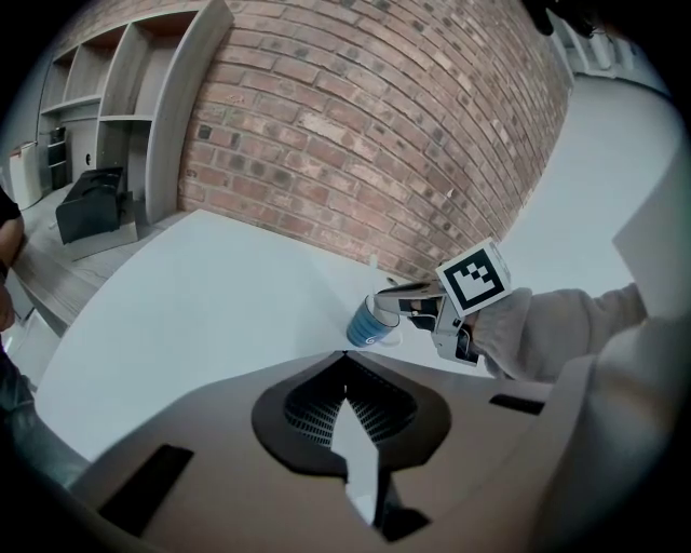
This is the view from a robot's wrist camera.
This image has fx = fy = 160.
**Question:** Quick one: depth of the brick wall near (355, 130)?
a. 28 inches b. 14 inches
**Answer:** b.

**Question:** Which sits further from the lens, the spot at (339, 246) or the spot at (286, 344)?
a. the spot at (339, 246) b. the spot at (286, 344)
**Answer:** a.

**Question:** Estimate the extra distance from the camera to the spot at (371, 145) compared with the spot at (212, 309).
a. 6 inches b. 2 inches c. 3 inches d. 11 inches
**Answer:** a.

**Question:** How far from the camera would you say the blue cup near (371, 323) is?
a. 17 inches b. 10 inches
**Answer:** b.

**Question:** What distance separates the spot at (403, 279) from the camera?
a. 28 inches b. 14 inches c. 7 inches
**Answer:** a.

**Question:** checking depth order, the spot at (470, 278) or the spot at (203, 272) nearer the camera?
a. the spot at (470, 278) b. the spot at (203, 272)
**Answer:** a.

